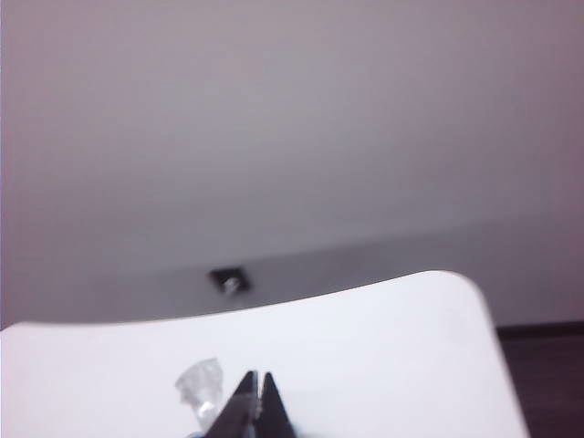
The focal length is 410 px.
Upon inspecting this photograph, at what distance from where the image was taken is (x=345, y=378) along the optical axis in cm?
43.9

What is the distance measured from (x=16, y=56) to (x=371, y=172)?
2.214ft

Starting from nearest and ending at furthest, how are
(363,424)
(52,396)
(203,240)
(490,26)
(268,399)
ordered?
(268,399) → (363,424) → (52,396) → (490,26) → (203,240)

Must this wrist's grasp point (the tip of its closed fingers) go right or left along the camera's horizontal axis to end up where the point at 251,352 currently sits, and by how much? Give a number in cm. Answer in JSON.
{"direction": "left", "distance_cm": 4.6}

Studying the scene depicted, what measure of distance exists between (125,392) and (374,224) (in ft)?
1.950

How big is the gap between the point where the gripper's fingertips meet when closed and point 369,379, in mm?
370

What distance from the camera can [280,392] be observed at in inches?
17.57

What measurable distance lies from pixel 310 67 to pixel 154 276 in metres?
0.695

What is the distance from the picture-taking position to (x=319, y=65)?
0.698 m

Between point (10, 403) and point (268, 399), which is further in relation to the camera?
point (10, 403)

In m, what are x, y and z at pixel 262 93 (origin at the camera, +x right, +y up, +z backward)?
(-0.062, 0.220, -0.737)

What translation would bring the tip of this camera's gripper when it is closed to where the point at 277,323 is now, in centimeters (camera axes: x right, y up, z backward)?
(-1.5, -9.4, -42.0)

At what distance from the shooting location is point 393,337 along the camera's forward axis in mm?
459

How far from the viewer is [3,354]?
0.614 metres

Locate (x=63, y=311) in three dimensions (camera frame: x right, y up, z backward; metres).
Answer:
(-0.697, -0.280, -1.243)

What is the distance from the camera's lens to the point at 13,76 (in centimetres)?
74.7

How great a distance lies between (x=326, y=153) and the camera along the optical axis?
80.7cm

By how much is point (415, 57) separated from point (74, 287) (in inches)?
41.15

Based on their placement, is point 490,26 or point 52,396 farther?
point 490,26

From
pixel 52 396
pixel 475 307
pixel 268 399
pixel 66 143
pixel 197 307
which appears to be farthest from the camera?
pixel 197 307

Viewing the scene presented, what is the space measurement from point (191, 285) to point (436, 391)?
2.697 feet

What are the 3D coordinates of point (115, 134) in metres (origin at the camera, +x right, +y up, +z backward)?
(-0.354, 0.162, -0.812)

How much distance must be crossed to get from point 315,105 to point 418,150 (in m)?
0.214

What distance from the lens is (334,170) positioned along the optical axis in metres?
0.830

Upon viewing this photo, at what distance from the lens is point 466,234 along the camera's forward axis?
36.10 inches

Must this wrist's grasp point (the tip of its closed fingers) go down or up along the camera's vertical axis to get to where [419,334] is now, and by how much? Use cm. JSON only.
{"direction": "down", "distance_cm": 9.0}

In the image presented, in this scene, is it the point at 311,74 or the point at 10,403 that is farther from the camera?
the point at 311,74
